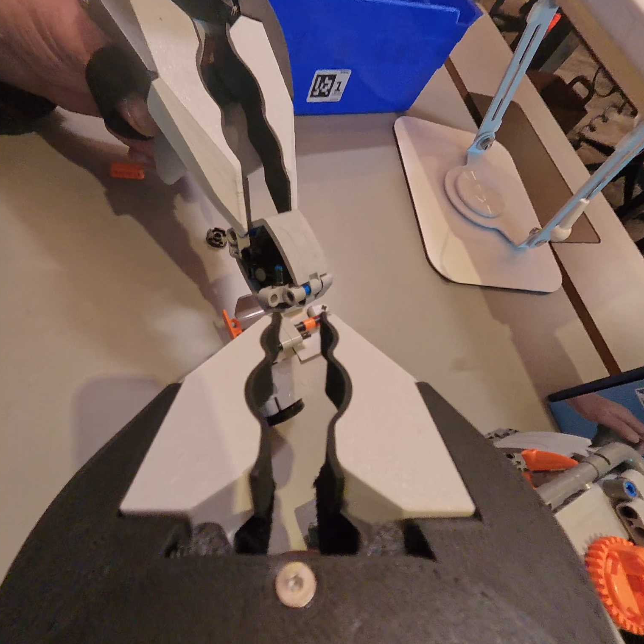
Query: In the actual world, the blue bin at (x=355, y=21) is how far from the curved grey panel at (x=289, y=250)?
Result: 10.1 in
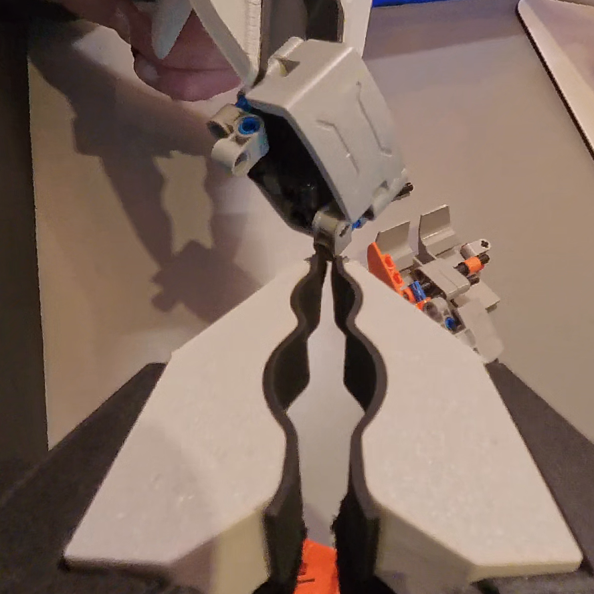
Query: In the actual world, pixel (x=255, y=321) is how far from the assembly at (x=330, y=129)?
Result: 1.9 in
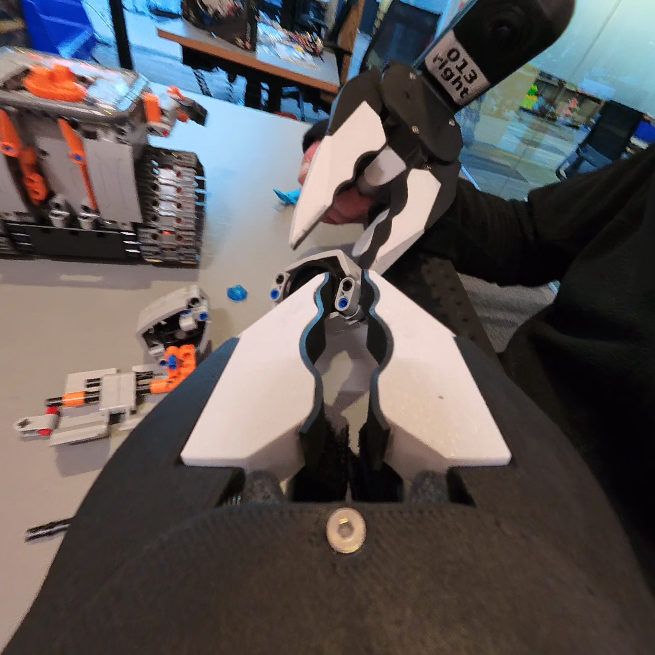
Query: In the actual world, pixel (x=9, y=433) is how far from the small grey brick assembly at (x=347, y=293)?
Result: 7.4 in
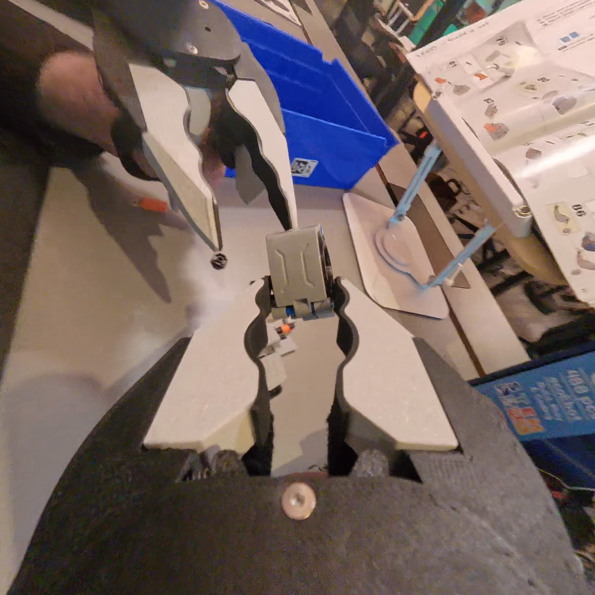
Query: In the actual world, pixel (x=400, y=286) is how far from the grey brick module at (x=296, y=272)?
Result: 12.8 in
